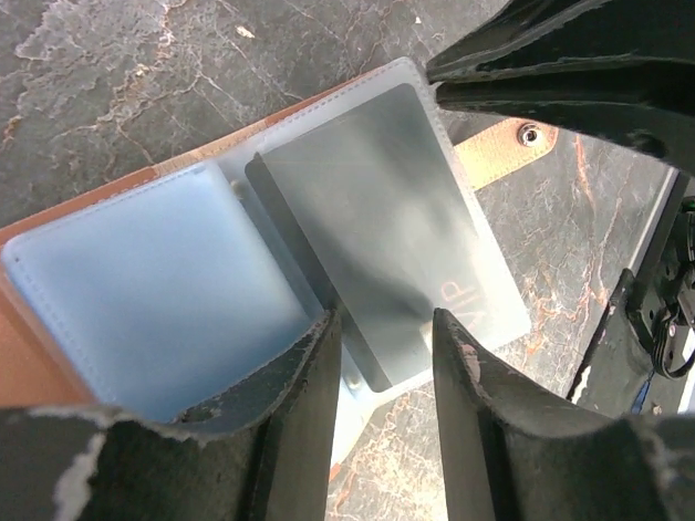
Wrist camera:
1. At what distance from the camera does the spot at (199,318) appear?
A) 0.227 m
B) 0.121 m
B
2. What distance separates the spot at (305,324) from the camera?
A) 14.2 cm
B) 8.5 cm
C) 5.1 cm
A
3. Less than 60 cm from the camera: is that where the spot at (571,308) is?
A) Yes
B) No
A
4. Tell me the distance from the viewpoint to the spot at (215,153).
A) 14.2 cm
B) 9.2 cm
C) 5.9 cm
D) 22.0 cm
A
